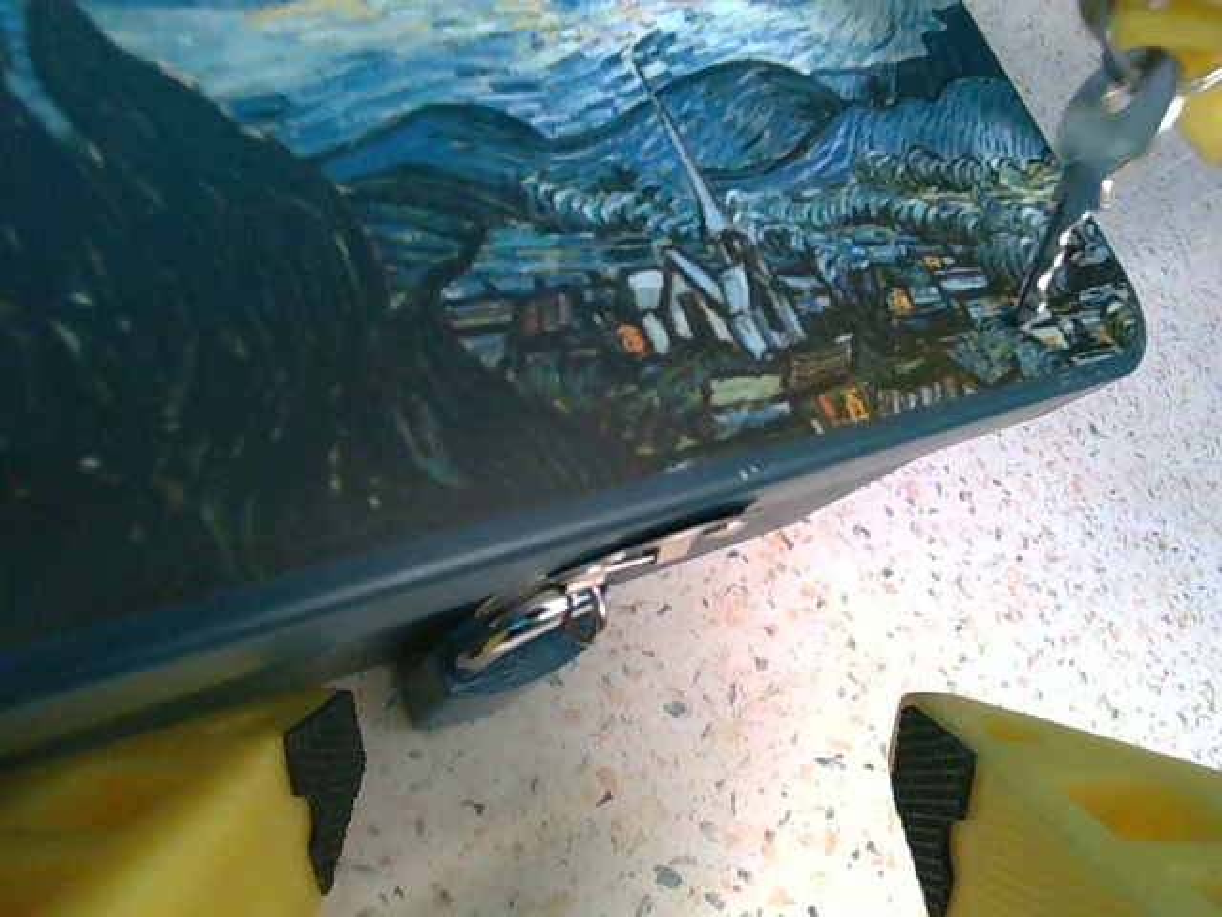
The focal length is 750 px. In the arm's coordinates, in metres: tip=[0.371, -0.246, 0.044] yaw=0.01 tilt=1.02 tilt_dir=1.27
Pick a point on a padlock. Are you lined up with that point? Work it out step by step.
Padlock: pixel (527, 627)
Spot straight below the gripper: (534, 752)
Gap right in the image ≈ -0.015 m
Gap up in the image ≈ 0.009 m
Image right, in the arm's axes = (cos(yaw), sin(yaw)) = (cos(0.01), sin(0.01)) = (1.000, 0.010)
Image up, in the arm's axes = (-sin(yaw), cos(yaw)) = (-0.010, 1.000)
Move = gap right × image right + gap up × image up = -0.015 × (1.000, 0.010) + 0.009 × (-0.010, 1.000) = (-0.015, 0.009) m
Target = tip + move = (0.371, -0.246) + (-0.015, 0.009) = (0.356, -0.237) m
Distance to move = √((-0.015)² + 0.009²) = 0.017 m
Lined up (within 0.02 m)? 0.017 < 0.02, so yes
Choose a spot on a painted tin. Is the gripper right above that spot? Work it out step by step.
Painted tin: pixel (384, 287)
Spot straight below the gripper: (534, 752)
Gap right in the image ≈ -0.040 m
Gap up in the image ≈ 0.023 m
Image right, in the arm's axes = (cos(yaw), sin(yaw)) = (cos(0.01), sin(0.01)) = (1.000, 0.010)
Image up, in the arm's axes = (-sin(yaw), cos(yaw)) = (-0.010, 1.000)
Move = gap right × image right + gap up × image up = -0.040 × (1.000, 0.010) + 0.023 × (-0.010, 1.000) = (-0.040, 0.023) m
Target = tip + move = (0.371, -0.246) + (-0.040, 0.023) = (0.331, -0.223) m
Distance to move = √((-0.040)² + 0.023²) = 0.046 m
Lined up (within 0.02 m)? 0.046 ≥ 0.02, so no
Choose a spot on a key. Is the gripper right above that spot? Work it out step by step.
Key: pixel (1093, 163)
Spot straight below the gripper: (534, 752)
Gap right in the image ≈ 0.035 m
Gap up in the image ≈ 0.059 m
Image right, in the arm's axes = (cos(yaw), sin(yaw)) = (cos(0.01), sin(0.01)) = (1.000, 0.010)
Image up, in the arm's axes = (-sin(yaw), cos(yaw)) = (-0.010, 1.000)
Move = gap right × image right + gap up × image up = 0.035 × (1.000, 0.010) + 0.059 × (-0.010, 1.000) = (0.034, 0.059) m
Target = tip + move = (0.371, -0.246) + (0.034, 0.059) = (0.405, -0.187) m
Distance to move = √(0.034² + 0.059²) = 0.068 m
Lined up (within 0.02 m)? 0.068 ≥ 0.02, so no
